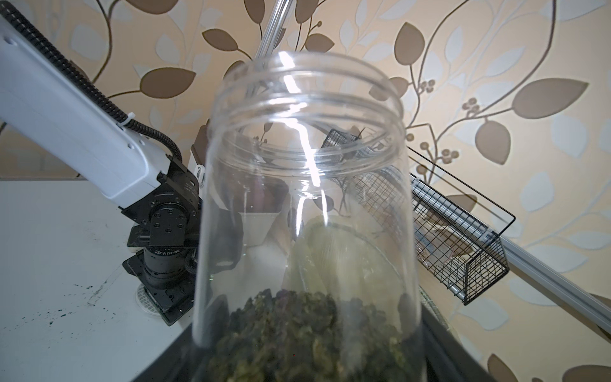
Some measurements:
Which one's nearer, the point at (x=86, y=208) or the point at (x=427, y=312)?
=> the point at (x=427, y=312)
Depth difference? the point at (x=492, y=351) vs. the point at (x=86, y=150). Answer in inches.
=> 9.7 inches
Which one is more distant from the lens: the point at (x=539, y=229) or the point at (x=168, y=177)?
=> the point at (x=539, y=229)
How far does the camera sit from the wall at (x=495, y=49), in inches?
=> 17.6 inches
Please determine how far apart the point at (x=539, y=229) and the wall at (x=495, y=49) are. Answer in inches.
=> 14.0 inches
i need the depth for the point at (x=552, y=81)
Answer in inches.
=> 15.9 inches
